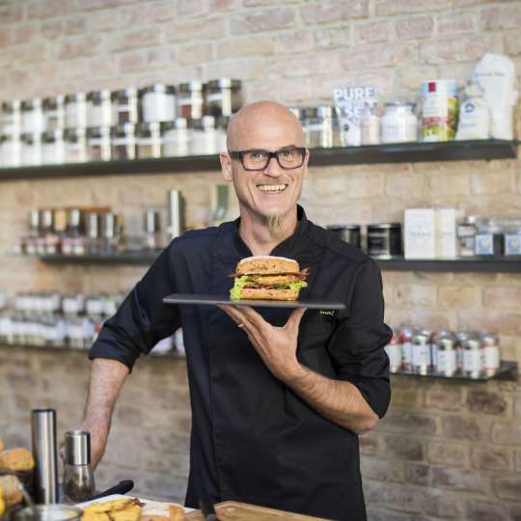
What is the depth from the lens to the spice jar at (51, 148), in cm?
424.2
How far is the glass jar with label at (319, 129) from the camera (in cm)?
342.6
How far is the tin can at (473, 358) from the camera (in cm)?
321.7
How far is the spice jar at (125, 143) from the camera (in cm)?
397.7
